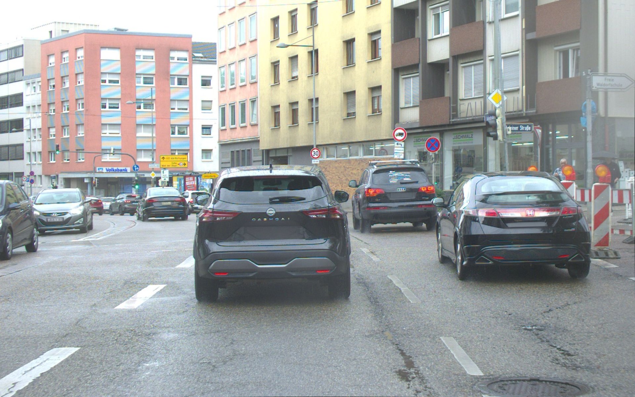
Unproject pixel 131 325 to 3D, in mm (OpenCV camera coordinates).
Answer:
(-1895, 1343, 11693)

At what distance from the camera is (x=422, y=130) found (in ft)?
175

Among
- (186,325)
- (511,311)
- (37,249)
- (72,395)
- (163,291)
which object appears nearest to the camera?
(72,395)

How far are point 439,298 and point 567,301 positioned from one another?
152cm

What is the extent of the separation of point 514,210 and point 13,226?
11.5 metres

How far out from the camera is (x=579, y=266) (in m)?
14.3

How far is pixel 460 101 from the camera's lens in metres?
49.5

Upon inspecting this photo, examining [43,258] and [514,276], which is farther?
[43,258]

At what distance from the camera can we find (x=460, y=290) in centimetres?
1438

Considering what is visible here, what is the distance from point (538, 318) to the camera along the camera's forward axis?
11809 millimetres

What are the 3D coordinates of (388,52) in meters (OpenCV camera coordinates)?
(3.70, -7.17, 57.51)

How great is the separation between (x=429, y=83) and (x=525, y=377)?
4529 cm

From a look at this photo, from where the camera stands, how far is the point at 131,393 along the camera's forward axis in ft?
26.3

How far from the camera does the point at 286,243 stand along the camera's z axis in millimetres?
12335

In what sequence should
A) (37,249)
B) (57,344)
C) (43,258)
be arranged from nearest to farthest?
(57,344), (43,258), (37,249)

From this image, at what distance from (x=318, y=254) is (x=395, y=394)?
14.7 feet

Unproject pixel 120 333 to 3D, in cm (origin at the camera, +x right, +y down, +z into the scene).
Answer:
(-189, 134, 1096)

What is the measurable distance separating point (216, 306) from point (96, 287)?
3613 millimetres

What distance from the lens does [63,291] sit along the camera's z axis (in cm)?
1522

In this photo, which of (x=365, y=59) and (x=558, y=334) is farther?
(x=365, y=59)

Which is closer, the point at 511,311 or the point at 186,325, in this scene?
the point at 186,325

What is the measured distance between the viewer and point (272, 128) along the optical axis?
73.8m

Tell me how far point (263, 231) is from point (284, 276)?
1.73 feet
